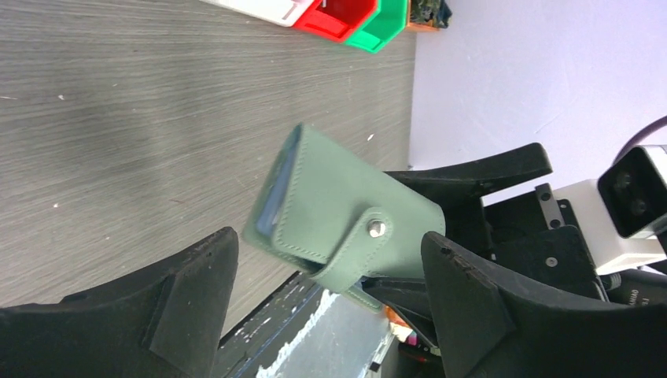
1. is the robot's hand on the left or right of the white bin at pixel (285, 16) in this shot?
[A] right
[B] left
A
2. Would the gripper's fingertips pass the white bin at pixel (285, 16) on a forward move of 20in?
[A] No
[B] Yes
B
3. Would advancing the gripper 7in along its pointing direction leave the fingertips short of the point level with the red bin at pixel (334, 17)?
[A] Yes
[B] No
A
